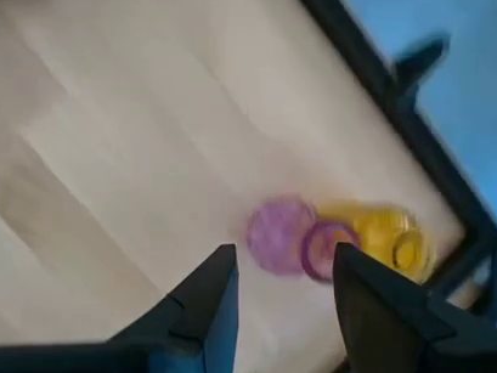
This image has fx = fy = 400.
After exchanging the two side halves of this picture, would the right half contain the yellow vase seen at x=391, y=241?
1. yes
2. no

2

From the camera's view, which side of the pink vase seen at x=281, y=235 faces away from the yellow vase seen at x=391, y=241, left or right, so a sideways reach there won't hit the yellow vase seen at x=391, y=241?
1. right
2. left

2

